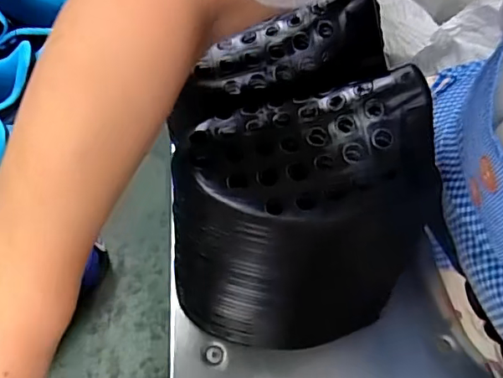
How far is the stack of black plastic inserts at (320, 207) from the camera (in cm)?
33.3
